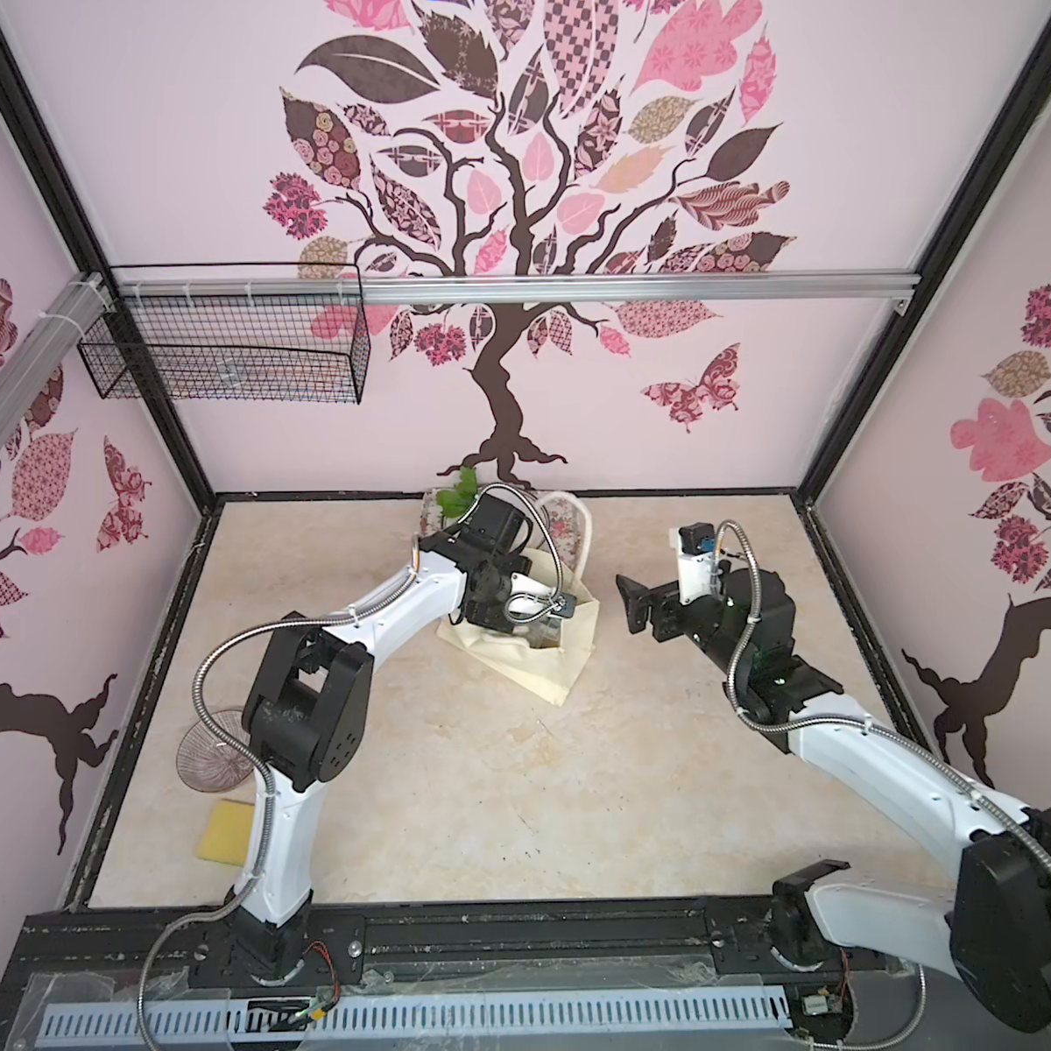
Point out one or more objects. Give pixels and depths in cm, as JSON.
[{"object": "black wire basket", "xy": [259, 332], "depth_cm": 108.4}]
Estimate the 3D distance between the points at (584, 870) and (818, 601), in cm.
60.8
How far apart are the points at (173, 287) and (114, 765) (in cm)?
71.1
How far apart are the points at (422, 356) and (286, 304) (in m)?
0.227
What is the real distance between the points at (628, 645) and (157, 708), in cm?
72.8
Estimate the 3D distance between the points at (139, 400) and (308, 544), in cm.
35.9
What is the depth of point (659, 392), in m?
1.131
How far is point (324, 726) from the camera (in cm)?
53.0
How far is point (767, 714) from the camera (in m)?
0.619
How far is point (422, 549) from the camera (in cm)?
69.9
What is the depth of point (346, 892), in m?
0.794
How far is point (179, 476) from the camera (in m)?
1.176
